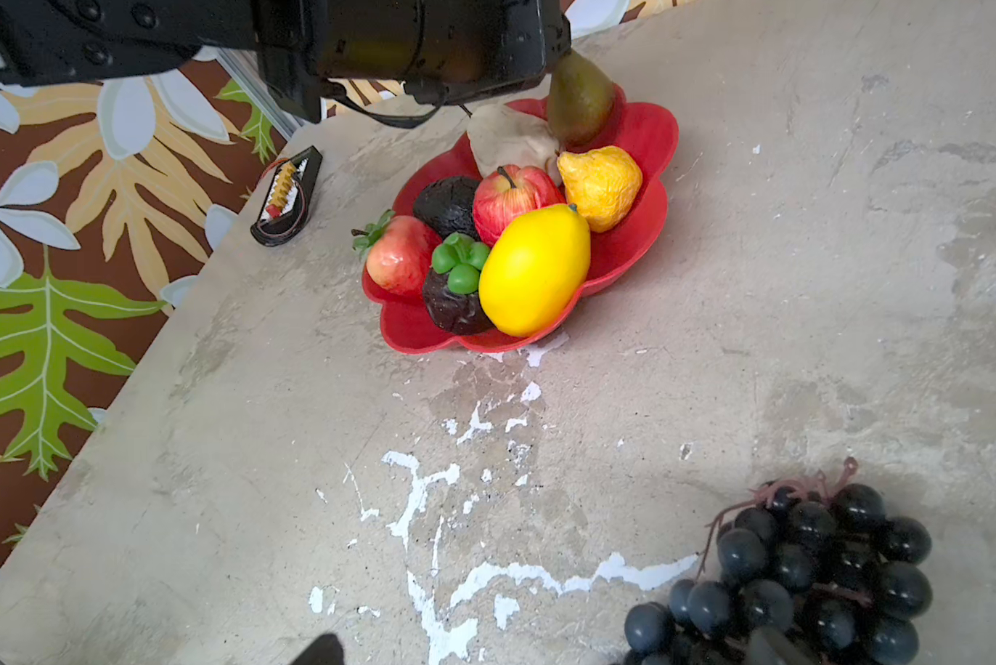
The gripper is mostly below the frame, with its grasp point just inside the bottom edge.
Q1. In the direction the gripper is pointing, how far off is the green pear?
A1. 335 millimeters

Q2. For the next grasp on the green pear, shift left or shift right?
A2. right

